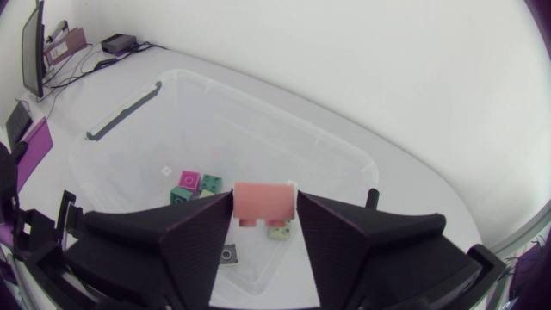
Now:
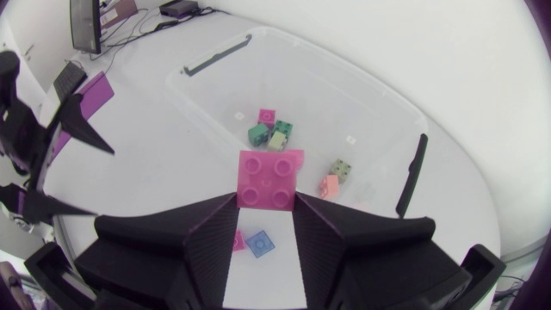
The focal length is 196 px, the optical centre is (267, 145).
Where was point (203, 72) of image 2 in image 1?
[111, 134]
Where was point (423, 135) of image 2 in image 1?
[372, 190]
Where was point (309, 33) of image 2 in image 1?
[244, 64]
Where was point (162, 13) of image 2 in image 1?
[103, 49]
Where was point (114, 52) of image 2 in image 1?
[56, 95]
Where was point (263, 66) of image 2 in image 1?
[180, 116]
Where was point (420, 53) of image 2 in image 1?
[367, 72]
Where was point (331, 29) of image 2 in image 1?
[267, 58]
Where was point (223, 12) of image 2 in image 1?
[160, 47]
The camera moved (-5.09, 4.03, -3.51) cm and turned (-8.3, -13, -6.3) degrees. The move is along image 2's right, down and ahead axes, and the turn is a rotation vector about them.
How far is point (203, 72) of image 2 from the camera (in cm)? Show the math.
In image 1: (111, 134)
Lens distortion: too large to triangulate
Depth by eye: about 24.5 cm
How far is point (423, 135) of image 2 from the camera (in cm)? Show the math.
In image 1: (372, 190)
Lens distortion: too large to triangulate
Depth by eye: about 16.1 cm
